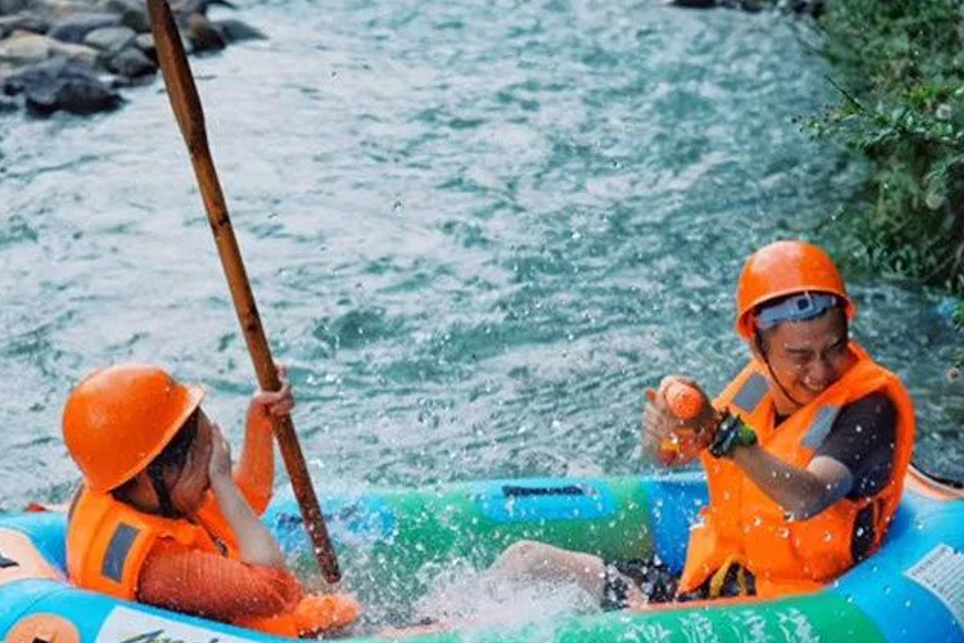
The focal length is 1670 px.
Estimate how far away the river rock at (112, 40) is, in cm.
1254.7
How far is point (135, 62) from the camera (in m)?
12.20
